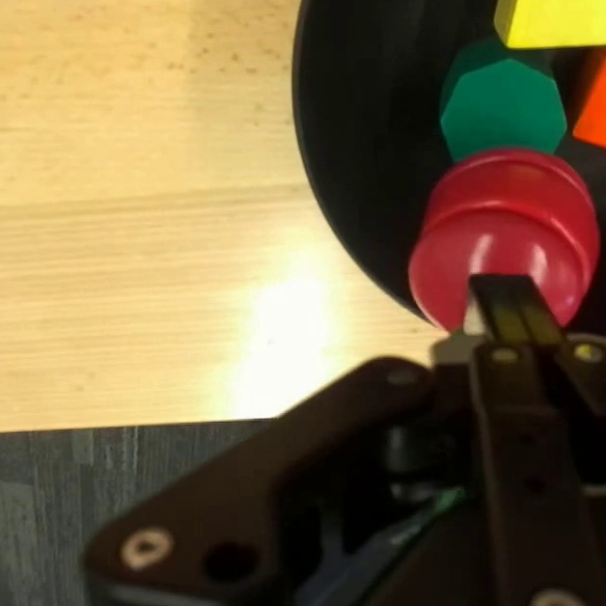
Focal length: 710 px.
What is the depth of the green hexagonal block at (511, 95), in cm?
21.7
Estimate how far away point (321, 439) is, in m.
0.102
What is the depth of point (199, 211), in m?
0.288
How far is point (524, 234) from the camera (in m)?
0.171
